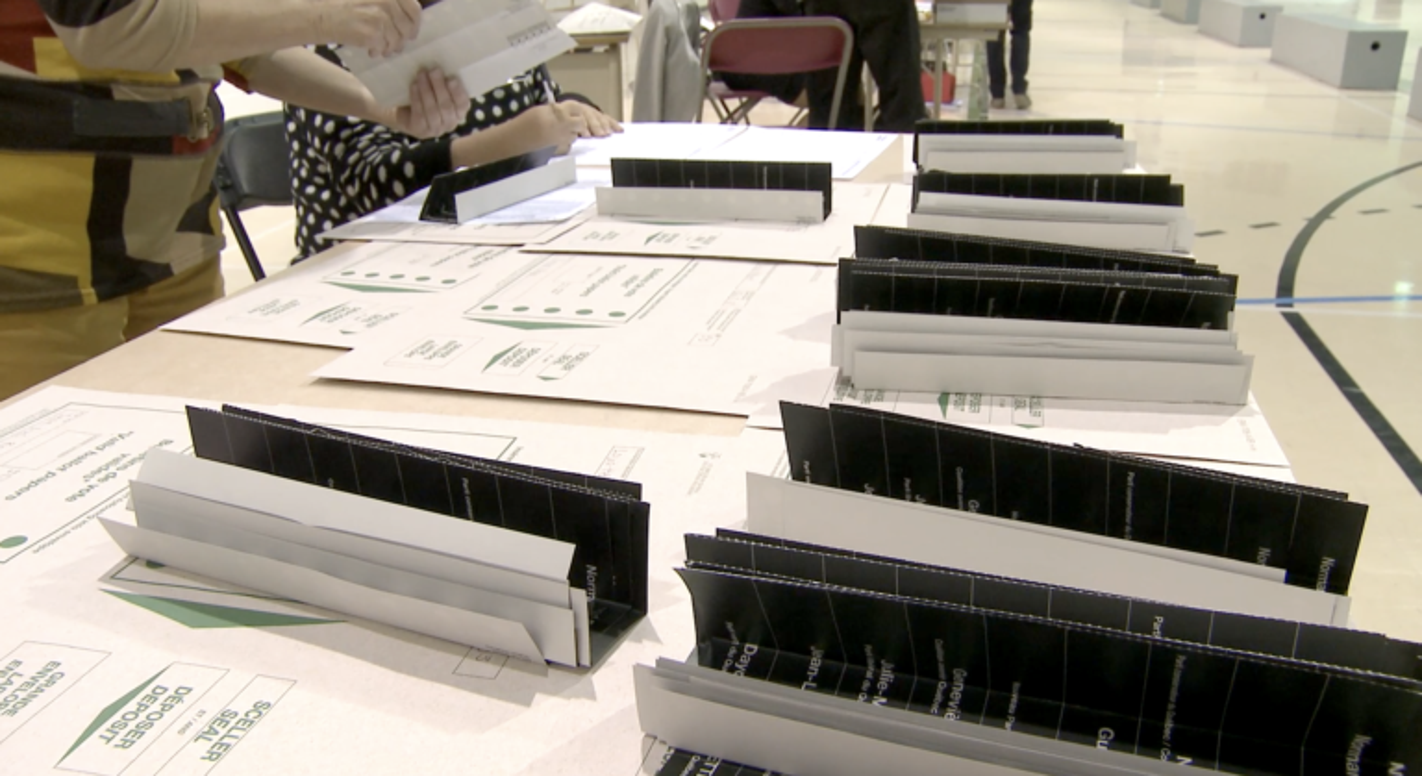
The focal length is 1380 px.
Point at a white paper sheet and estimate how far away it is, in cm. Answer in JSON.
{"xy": [1019, 552], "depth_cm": 59.7}
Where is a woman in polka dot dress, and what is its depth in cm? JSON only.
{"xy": [406, 162], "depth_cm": 157.5}
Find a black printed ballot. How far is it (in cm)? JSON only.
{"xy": [1082, 491], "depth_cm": 62.2}
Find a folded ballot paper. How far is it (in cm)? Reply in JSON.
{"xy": [399, 534], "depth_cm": 61.2}
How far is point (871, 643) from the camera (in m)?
0.546
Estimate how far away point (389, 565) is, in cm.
61.7
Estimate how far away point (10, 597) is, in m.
0.664
